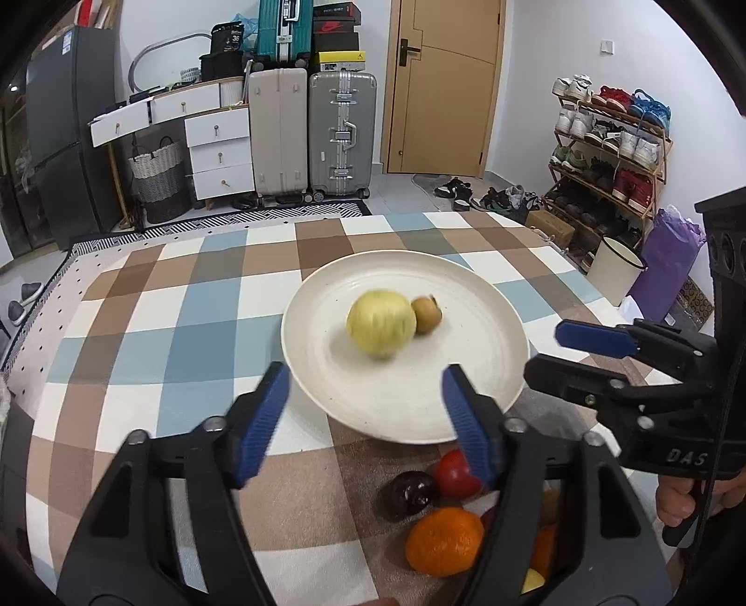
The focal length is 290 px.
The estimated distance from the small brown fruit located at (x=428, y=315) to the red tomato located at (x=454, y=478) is 131 millimetres.
